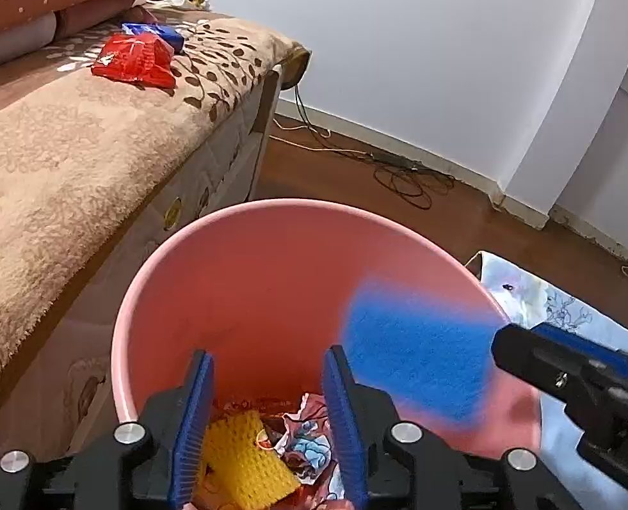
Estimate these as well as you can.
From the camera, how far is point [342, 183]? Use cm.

Roughly 139.4 centimeters from the viewpoint.

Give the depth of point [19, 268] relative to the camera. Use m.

The depth is 0.179 meters.

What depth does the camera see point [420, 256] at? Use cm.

Its depth is about 26.5 centimeters.

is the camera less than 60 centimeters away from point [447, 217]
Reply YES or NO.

NO

